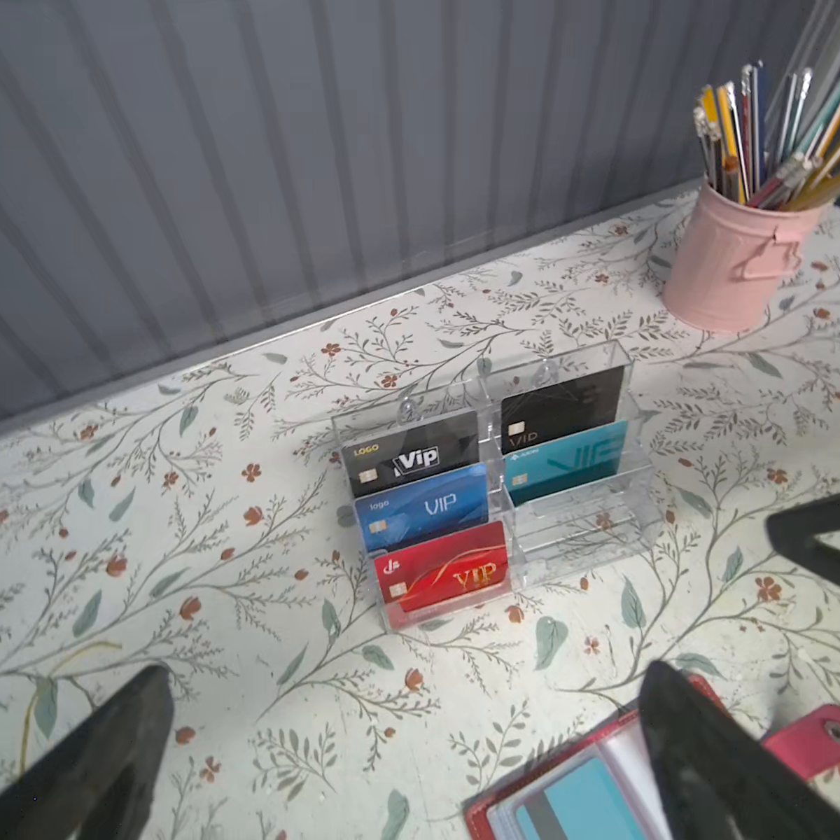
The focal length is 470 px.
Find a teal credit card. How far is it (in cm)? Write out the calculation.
Position in the image: (549, 467)
Edge pixels: (506, 481), (624, 444)
Span in pixels = √((624 − 506)² + (481 − 444)²) = 124 px
True span ≈ 8.6 cm
Depth = focal length × true span / span in pixels = 470 × 8.6 / 124 = 32.6 cm
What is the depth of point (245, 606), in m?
0.335
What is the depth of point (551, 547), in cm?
34.0
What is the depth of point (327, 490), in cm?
38.6
